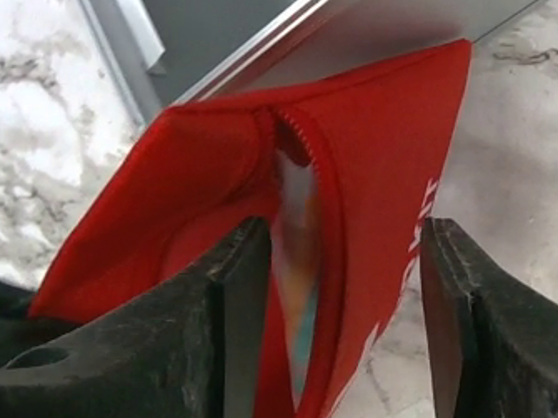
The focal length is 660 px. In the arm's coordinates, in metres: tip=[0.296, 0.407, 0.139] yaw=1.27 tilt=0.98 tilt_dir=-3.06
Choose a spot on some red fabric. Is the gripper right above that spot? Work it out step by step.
Red fabric: at (373, 125)
Spot straight below the gripper: (344, 230)
Error right in the image ~ -0.001 m
Error up in the image ~ 0.025 m
Image right, in the arm's axes = (cos(yaw), sin(yaw)) = (cos(1.27), sin(1.27)) = (0.296, 0.955)
Image up, in the arm's axes = (-sin(yaw), cos(yaw)) = (-0.955, 0.296)
Move = error right * image right + error up * image up = -0.001 * (0.296, 0.955) + 0.025 * (-0.955, 0.296) = (-0.024, 0.006) m
Goal = tip + move = (0.296, 0.407) + (-0.024, 0.006) = (0.272, 0.413) m
Distance to move = sqrt((-0.024)**2 + 0.006**2) = 0.025 m
Lined up (within 0.02 m)? 0.025 >= 0.02, so no
